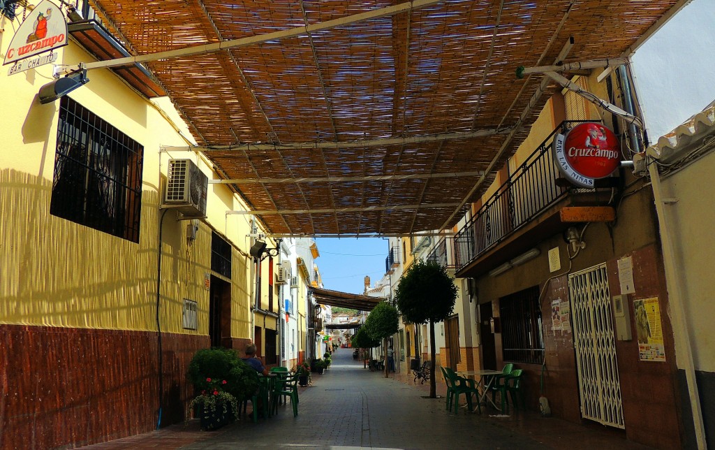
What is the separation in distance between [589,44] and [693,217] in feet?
8.12

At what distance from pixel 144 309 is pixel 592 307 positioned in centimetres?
681

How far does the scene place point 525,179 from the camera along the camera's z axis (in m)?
11.4

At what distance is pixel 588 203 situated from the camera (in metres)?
7.71

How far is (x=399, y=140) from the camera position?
8.97 m

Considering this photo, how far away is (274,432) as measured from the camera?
864 centimetres

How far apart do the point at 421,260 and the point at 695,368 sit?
10.4 metres

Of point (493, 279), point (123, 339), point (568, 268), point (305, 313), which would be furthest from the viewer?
point (305, 313)

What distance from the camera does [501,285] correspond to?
1351cm

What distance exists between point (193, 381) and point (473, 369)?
33.5 feet

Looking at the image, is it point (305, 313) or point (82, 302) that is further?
point (305, 313)

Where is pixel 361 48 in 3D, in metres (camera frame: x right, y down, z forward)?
(0.05, -2.09, 6.68)

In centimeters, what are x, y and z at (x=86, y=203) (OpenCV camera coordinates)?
(-343, -27, 715)

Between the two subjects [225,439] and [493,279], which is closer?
[225,439]

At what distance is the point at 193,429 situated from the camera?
9000 mm

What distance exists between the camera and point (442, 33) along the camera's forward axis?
6.46 m

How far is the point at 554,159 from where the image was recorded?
739 centimetres

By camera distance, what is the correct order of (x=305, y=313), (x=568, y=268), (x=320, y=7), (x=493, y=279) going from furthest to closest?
(x=305, y=313), (x=493, y=279), (x=568, y=268), (x=320, y=7)

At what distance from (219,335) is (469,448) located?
25.4 feet

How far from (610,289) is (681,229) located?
189 centimetres

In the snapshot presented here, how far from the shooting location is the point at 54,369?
239 inches

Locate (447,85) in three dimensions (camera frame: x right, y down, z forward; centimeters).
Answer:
(121, -187, 758)

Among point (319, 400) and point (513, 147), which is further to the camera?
point (319, 400)
